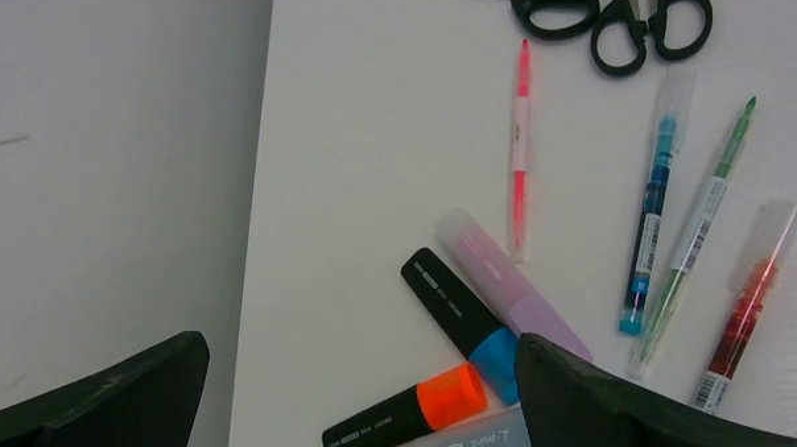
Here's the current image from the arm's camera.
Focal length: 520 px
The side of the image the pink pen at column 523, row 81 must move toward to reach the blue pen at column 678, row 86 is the right.
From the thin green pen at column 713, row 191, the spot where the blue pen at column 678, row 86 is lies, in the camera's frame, 0.004 meters to the left, 0.059 meters up and 0.022 meters forward.
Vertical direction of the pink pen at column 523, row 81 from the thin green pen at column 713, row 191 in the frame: up
